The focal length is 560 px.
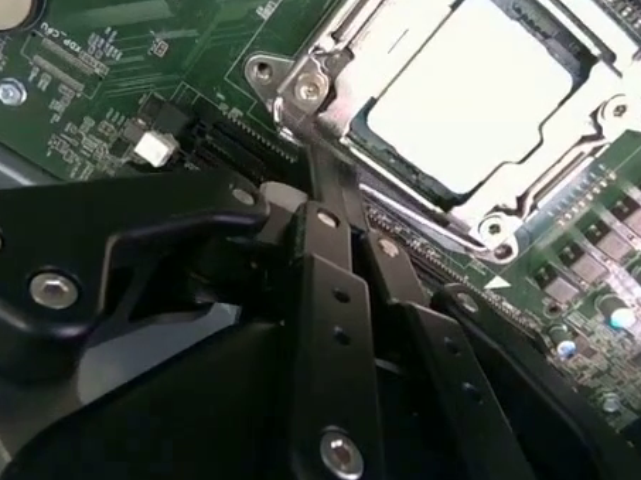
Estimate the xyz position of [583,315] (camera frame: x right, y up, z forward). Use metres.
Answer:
(0.091, -0.026, 0.200)

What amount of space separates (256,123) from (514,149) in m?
0.073

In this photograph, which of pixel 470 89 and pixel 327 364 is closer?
pixel 327 364

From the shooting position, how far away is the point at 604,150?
0.168 meters

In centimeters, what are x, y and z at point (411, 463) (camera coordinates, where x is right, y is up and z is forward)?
(1.2, -3.0, 7.6)

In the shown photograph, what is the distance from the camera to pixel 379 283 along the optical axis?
113mm

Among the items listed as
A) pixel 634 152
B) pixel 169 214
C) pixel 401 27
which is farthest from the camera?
pixel 634 152

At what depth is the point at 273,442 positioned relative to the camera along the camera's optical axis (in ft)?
0.218

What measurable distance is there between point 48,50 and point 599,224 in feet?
0.561

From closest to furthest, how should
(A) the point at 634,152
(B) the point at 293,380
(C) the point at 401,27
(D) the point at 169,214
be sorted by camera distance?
1. (B) the point at 293,380
2. (D) the point at 169,214
3. (C) the point at 401,27
4. (A) the point at 634,152

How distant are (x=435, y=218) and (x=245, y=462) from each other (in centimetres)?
12.2

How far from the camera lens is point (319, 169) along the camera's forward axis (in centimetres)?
14.4

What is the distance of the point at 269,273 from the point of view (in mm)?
113

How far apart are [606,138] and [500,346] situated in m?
0.083

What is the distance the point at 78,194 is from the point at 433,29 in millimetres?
97

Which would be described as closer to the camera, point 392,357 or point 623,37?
point 392,357

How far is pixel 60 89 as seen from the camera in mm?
150

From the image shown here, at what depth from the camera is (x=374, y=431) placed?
0.230 feet

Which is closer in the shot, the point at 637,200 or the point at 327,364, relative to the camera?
the point at 327,364

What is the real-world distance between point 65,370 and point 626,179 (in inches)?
6.54

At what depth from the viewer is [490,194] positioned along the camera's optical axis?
166 mm

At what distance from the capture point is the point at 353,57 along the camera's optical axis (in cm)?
14.4

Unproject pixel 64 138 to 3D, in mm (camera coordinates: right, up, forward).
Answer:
(-75, 30, 158)
